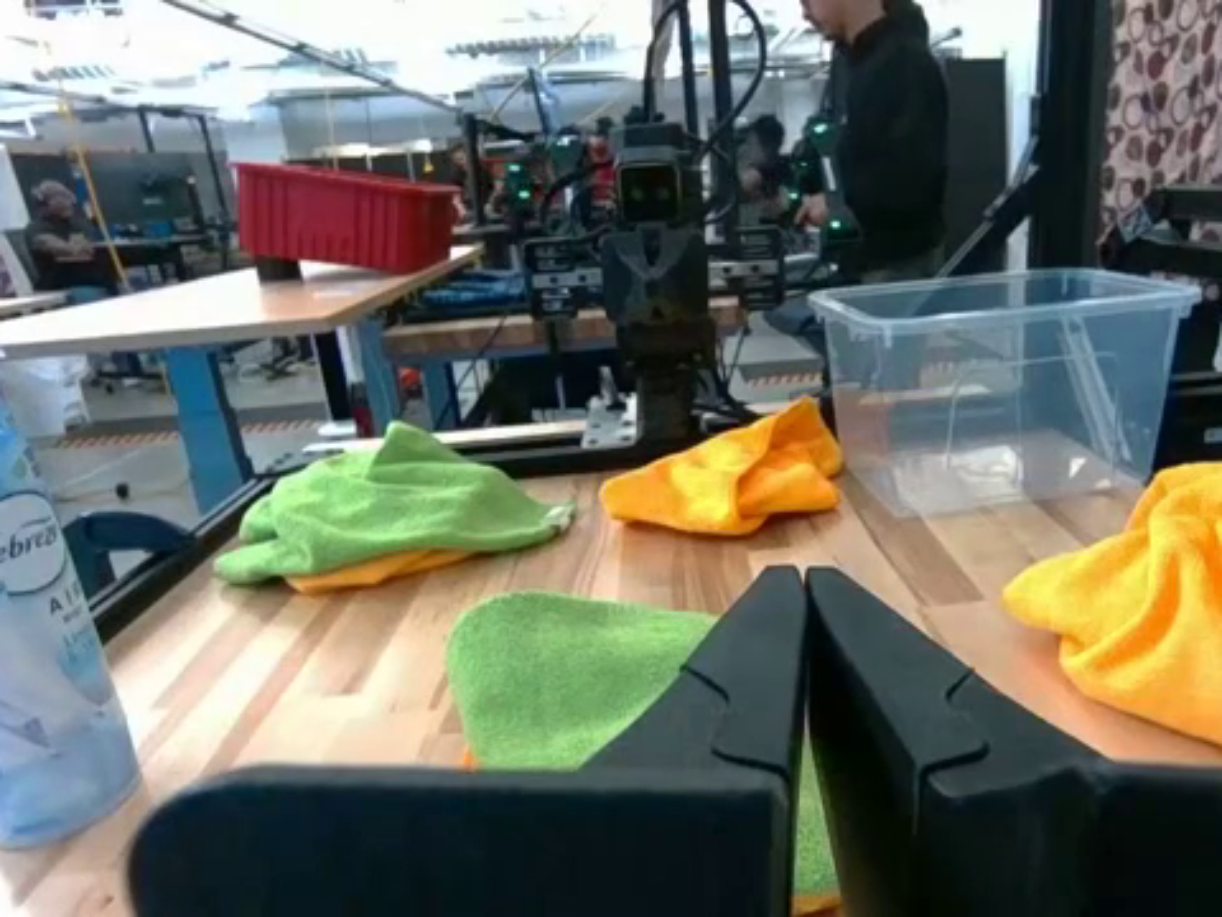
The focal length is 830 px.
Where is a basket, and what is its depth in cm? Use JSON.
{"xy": [324, 215], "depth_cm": 189.4}
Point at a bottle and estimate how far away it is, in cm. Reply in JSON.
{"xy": [11, 678], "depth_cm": 32.8}
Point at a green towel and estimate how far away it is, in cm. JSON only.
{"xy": [398, 497], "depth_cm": 59.3}
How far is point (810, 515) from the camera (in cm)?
62.8
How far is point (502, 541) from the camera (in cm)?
59.3
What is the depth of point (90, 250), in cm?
434.8
